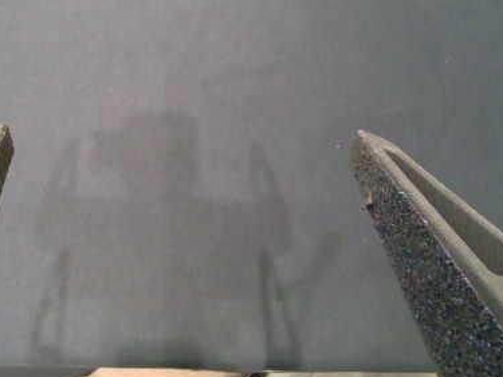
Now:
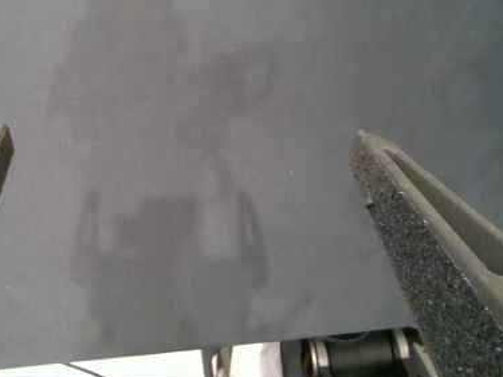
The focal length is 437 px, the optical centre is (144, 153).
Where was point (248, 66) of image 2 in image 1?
[284, 29]
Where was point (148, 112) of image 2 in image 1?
[165, 58]
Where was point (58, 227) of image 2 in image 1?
[33, 167]
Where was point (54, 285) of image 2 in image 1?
[10, 238]
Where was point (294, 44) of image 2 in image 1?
[335, 16]
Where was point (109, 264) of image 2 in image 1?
[88, 222]
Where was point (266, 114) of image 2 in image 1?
[302, 79]
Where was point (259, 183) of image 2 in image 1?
[290, 151]
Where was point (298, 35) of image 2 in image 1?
[340, 8]
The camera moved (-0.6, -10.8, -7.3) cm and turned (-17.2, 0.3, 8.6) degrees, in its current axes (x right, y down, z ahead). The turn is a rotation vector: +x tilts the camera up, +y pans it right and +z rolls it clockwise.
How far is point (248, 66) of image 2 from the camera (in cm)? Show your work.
Same point in image 1: (284, 29)
Lens distortion: small
With the camera's turn undone = (284, 29) rotated by (17.2, -0.3, -8.6) degrees = (269, -155)
Parallax in y = -155 - 66 = -221 px
Pixels from centre = -155 - 153 = -308 px
Depth = (focal length * move down - pixels from centre * move ahead) / parallax = (437 * (-10.8) - (-308) * (-7.3)) / (-221) = (-4719.6 - 2248.4) / (-221) = -6968 / (-221) = 31.5 cm
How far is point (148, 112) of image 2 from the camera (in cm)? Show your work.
Same point in image 1: (165, 58)
Lens distortion: small
With the camera's turn undone = (165, 58) rotated by (17.2, -0.3, -8.6) degrees = (138, -96)
Parallax in y = -96 - 112 = -208 px
Pixels from centre = -96 - 153 = -249 px
Depth = (focal length * move down - pixels from centre * move ahead) / parallax = (437 * (-10.8) - (-249) * (-7.3)) / (-208) = (-4719.6 - 1817.7) / (-208) = -6537.3 / (-208) = 31.4 cm
